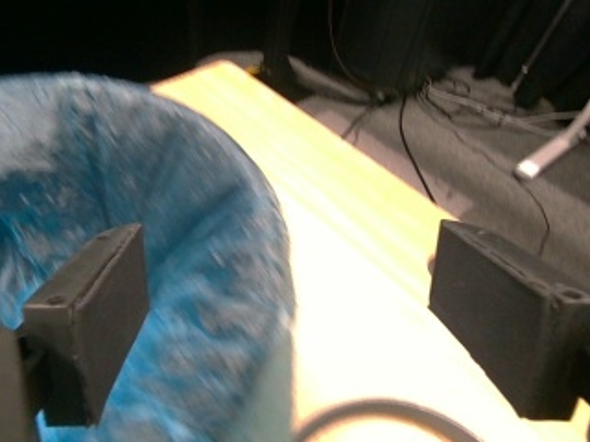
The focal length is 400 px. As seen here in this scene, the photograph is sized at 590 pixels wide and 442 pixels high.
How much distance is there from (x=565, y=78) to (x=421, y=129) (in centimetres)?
73.2

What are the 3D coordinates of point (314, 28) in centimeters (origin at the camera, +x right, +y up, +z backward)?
(7.9, 82.9, -173.4)

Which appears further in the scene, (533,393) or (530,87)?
(530,87)

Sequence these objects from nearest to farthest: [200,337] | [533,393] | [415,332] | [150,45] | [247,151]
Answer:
[533,393], [200,337], [415,332], [247,151], [150,45]

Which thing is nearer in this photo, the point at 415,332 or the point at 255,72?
the point at 415,332

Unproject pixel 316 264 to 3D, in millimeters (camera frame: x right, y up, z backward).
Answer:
(25, -53, -498)

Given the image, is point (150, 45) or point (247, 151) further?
point (150, 45)

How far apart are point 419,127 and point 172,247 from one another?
1761 mm

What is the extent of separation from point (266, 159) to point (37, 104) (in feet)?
1.31

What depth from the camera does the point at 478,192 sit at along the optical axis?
1613 mm

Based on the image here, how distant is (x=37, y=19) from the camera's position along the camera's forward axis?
1.15 metres

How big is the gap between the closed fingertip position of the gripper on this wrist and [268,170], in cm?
48.5

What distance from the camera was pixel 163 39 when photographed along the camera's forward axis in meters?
1.53

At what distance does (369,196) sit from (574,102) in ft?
6.10

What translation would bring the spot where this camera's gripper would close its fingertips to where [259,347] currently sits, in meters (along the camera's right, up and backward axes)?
(-0.011, -0.038, -0.034)

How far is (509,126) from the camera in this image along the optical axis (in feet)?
6.35

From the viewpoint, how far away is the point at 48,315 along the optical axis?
0.198 feet

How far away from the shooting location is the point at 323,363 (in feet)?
1.38

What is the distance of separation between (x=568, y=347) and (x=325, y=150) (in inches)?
22.84

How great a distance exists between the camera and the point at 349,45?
5.718 feet

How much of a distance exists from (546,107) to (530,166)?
20.55 inches

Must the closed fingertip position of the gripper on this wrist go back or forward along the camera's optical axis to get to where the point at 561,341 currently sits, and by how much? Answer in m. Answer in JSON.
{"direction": "back", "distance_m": 0.042}

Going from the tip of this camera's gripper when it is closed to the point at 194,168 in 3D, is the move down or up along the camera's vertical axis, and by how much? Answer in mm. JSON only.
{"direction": "up", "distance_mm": 38}

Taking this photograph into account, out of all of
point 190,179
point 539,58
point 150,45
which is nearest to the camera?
point 190,179

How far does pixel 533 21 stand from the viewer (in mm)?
1922

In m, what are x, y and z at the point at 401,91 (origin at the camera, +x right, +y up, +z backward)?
(0.472, 0.587, -1.860)

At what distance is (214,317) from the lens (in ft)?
0.52
